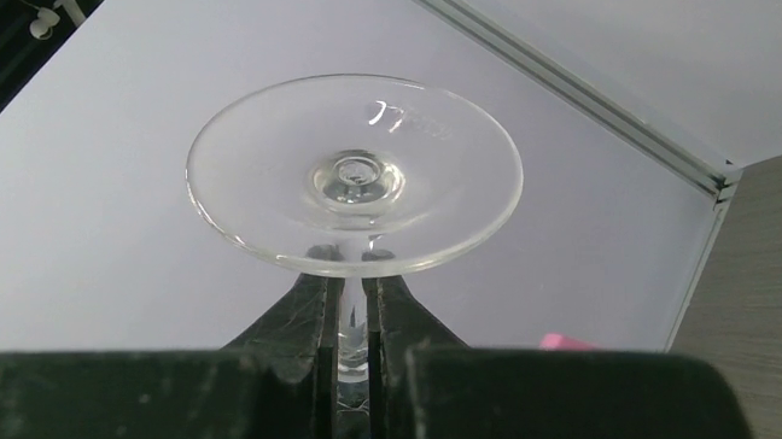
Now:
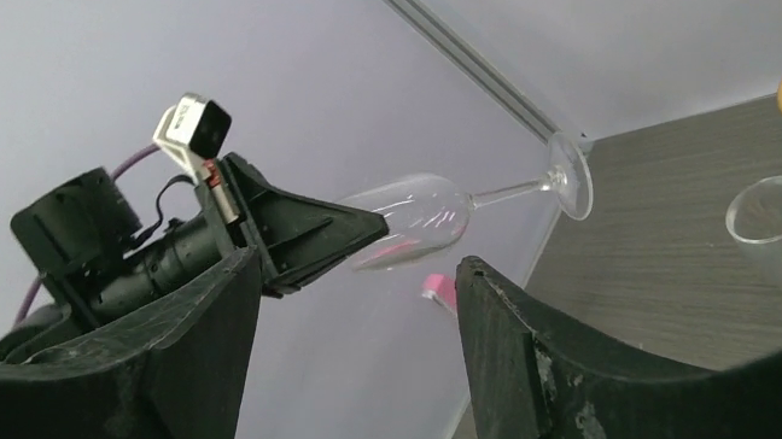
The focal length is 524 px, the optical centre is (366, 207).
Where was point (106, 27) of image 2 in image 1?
[202, 98]
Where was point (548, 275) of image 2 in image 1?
[700, 332]
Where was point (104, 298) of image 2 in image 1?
hidden
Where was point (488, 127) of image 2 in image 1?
[606, 162]
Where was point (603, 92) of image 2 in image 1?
[748, 108]
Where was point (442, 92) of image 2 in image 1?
[548, 129]
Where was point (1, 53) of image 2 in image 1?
[112, 133]
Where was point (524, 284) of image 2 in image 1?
[669, 343]
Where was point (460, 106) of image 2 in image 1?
[571, 143]
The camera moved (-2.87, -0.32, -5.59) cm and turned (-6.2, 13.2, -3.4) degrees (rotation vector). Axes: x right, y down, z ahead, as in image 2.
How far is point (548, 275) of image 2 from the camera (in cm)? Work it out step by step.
Same point in image 1: (700, 332)
Lens distortion: small
Corrected for the turn = (700, 332) rotated by (6.2, -13.2, 3.4) degrees = (540, 277)
Parallax in x = 540 - 548 = -8 px, too small to triangulate
Depth by eye ≈ 81.1 cm
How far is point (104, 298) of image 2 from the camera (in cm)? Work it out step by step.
Same point in image 1: hidden, so can't triangulate
Depth by eye ≈ 35.7 cm
